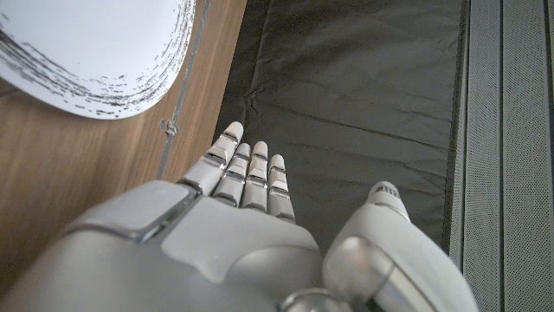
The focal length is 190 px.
Question: ok so pixel [368, 82] and pixel [54, 85], which one is further away from the camera in this shot
Answer: Pixel [368, 82].

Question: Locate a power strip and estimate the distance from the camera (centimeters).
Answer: Can't see any power strip.

Question: Where in the image do you see a plate, and how far from the camera (in centimeters)?
Answer: [95, 53], 14.3 cm

